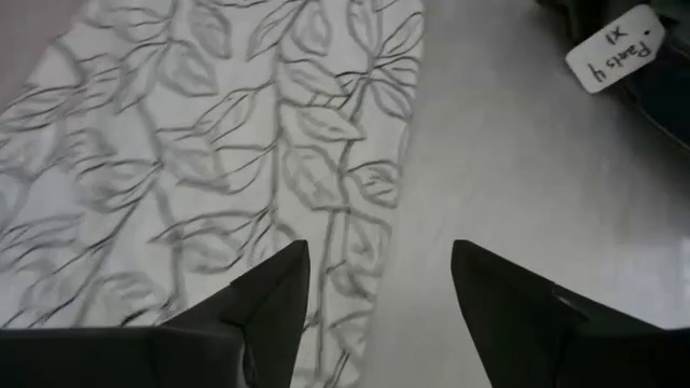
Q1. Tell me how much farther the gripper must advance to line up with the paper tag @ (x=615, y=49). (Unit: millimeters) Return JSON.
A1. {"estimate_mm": 158}

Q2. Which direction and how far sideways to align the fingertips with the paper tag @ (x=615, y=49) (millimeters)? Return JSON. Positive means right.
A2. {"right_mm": 170}

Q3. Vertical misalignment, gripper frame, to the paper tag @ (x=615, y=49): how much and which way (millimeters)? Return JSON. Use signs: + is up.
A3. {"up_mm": 70}

